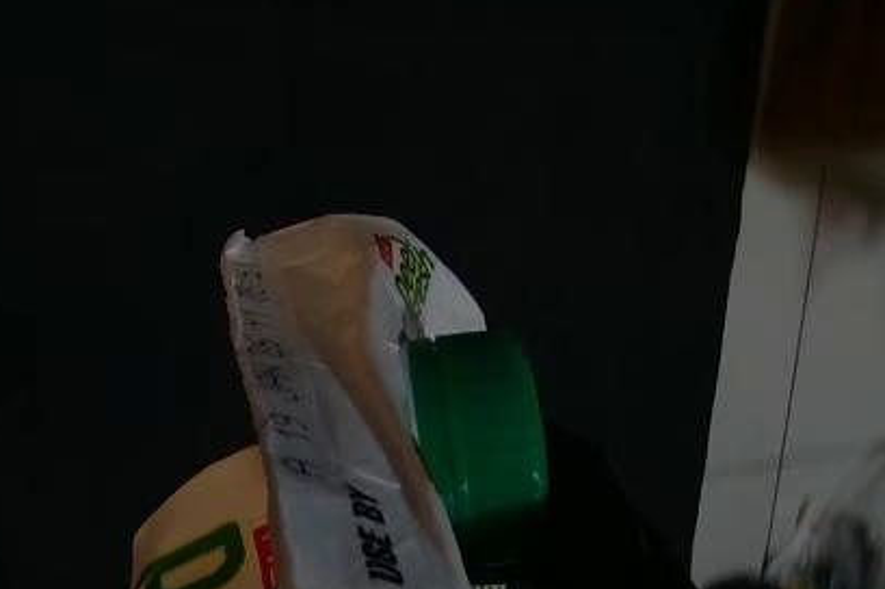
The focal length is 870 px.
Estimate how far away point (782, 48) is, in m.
0.805
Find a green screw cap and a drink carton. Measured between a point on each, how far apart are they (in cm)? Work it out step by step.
Green screw cap: pixel (468, 429), depth ≈ 8.4 cm
Drink carton: pixel (329, 453), depth ≈ 7.4 cm
Gap across the image ≈ 1.3 cm
Depth gap = 8.4 - 7.4 = 1.0 cm
Distance = √(gap across the image² + depth gap²) = √(1.3² + 1.0²) = 1.6 cm
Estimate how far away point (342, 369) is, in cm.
8.8
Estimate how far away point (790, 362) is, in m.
0.914
